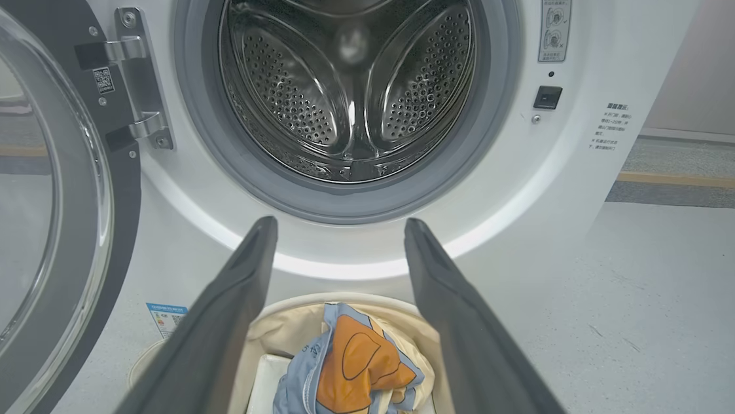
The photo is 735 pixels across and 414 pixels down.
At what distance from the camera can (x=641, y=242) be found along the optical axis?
977 millimetres

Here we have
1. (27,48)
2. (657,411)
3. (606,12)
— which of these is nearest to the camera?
(27,48)

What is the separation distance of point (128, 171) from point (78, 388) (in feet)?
1.627

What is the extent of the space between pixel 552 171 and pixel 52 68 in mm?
422

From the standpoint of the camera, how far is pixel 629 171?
1.129m

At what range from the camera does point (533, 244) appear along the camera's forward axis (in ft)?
1.348

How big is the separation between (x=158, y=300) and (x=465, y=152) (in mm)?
510

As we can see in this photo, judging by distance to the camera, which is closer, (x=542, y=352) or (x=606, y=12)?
(x=606, y=12)

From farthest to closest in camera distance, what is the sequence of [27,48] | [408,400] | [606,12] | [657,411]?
[657,411]
[408,400]
[606,12]
[27,48]

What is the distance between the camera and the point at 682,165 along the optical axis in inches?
48.20

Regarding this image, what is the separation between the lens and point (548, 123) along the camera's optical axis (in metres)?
0.340

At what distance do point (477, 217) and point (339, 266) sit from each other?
197 mm

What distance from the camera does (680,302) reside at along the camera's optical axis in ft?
2.596

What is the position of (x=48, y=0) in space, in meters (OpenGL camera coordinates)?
(-0.230, 0.148, -0.203)

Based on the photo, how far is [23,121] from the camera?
19.8 cm

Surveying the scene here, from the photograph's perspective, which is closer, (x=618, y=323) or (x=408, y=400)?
(x=408, y=400)

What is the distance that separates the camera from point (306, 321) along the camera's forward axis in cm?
46.2

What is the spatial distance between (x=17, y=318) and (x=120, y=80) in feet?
0.707

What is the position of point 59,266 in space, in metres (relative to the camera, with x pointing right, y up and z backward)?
(-0.244, -0.048, -0.239)

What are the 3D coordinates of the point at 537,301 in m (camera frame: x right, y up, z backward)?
(0.239, -0.133, -0.472)

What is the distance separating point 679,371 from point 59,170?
1004 millimetres

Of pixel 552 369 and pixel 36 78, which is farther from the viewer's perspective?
pixel 552 369

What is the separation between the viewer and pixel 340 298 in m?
0.463
